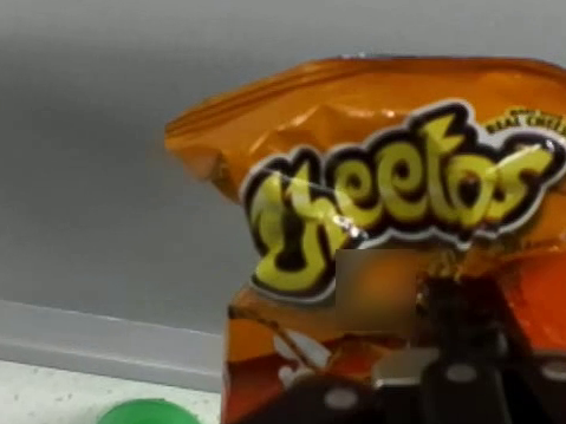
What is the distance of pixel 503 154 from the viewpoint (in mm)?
148

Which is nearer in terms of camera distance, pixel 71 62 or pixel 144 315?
pixel 71 62

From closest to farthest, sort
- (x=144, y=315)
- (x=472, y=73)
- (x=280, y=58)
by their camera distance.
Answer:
(x=472, y=73)
(x=280, y=58)
(x=144, y=315)

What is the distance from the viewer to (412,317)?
0.157m

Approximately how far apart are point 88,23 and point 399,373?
0.237m

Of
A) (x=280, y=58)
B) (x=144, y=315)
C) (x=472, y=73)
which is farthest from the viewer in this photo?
(x=144, y=315)

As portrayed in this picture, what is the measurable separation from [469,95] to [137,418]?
0.279 metres

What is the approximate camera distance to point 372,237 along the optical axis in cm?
15.5

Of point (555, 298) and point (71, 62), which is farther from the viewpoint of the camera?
point (71, 62)

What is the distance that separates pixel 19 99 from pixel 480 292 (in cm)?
23.9

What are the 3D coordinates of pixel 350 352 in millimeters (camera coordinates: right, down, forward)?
(13, 27, 164)

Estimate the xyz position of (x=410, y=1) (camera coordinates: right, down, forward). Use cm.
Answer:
(4.7, -7.8, 32.0)

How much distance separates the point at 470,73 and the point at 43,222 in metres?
0.249

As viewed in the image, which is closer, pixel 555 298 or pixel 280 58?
pixel 555 298

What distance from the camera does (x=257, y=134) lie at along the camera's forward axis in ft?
0.506

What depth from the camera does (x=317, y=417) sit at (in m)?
0.114

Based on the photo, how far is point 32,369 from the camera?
395mm

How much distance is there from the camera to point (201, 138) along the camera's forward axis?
158 millimetres

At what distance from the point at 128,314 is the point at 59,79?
0.106 m

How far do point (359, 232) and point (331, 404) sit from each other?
0.045 meters

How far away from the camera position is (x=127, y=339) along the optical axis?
37.5 centimetres

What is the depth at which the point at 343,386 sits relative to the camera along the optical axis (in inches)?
4.80

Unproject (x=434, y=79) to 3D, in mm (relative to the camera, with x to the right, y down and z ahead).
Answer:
(27, -23, 151)
